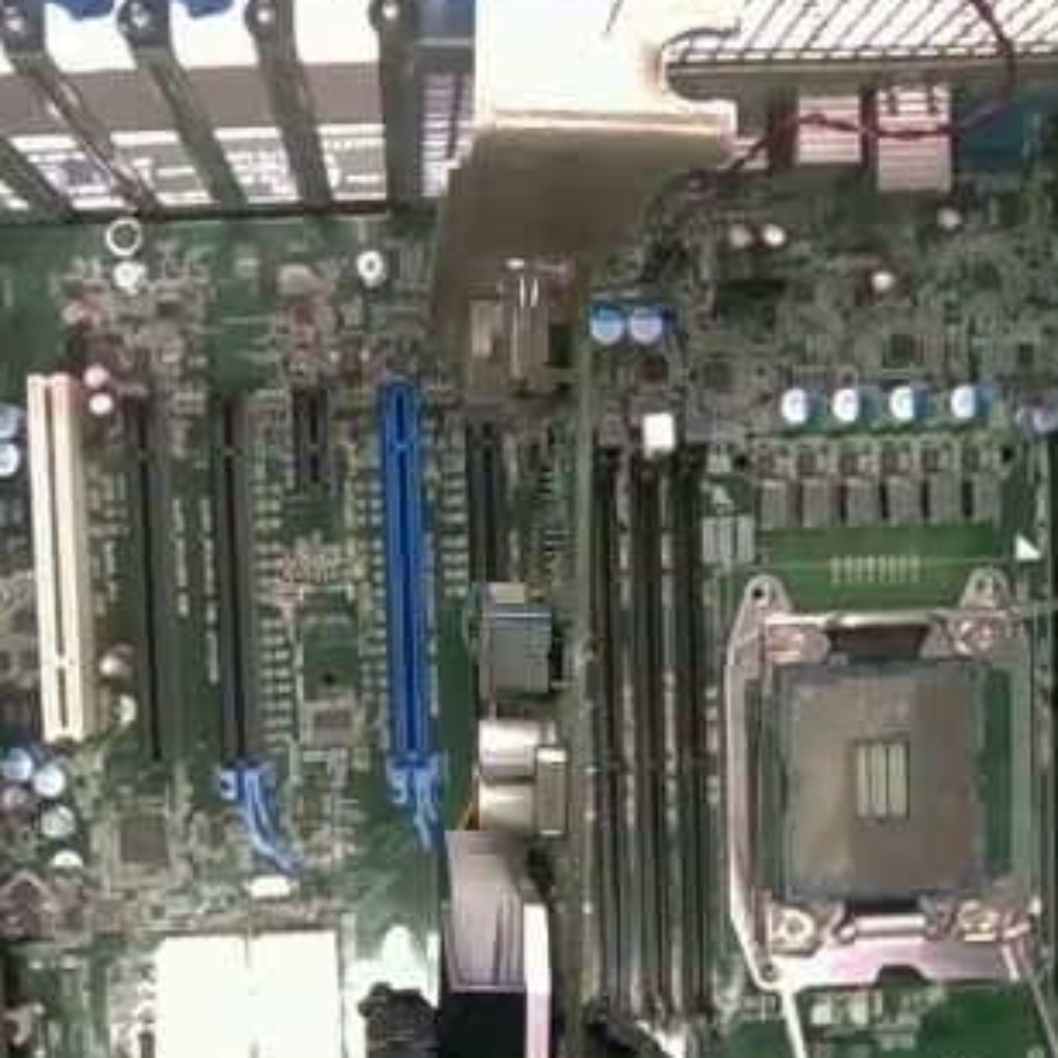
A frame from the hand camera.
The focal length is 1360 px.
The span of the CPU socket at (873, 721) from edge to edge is 0.076 metres.
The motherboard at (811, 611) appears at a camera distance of 0.333 metres.
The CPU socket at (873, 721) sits 0.333 metres from the camera.
